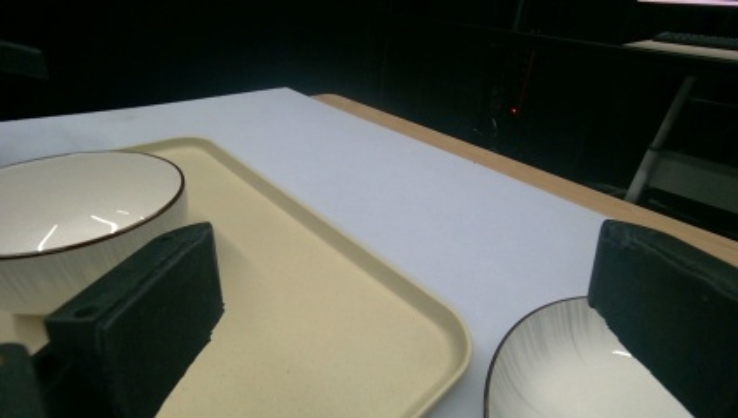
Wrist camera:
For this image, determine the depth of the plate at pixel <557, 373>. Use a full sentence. From where the picture was taken, the plate at pixel <557, 373> is about 18.8 cm away.
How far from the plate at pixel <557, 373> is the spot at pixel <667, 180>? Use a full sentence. A string stretched from the spot at pixel <667, 180> to the plate at pixel <557, 373> would measure 161.2 cm.
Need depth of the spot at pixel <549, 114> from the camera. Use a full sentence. The spot at pixel <549, 114> appears at a camera distance of 181.4 cm.
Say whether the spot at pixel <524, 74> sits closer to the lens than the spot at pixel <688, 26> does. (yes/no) No
